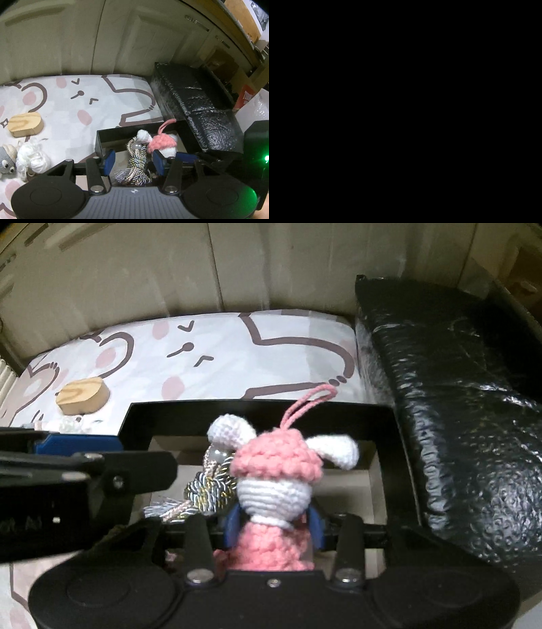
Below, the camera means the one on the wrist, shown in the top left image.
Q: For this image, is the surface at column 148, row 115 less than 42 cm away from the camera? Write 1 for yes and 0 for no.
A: 1
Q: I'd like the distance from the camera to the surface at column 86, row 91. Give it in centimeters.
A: 29.9
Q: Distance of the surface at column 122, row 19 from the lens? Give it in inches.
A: 7.6
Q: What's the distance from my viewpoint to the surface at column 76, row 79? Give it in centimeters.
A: 31.6
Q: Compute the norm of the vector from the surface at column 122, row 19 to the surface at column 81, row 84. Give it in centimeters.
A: 19.8
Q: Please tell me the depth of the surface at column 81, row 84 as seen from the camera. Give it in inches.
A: 12.2
